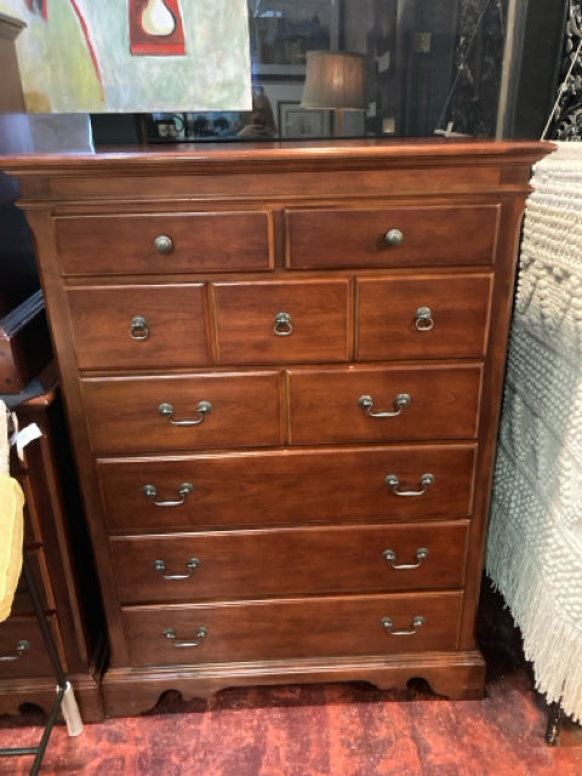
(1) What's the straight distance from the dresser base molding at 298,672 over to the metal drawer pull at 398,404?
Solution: approx. 2.5 feet
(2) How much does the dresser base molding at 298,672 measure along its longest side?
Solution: approx. 3.2 feet
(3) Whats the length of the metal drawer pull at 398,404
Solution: approx. 0.4 feet
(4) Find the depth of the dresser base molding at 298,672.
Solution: approx. 7.7 feet
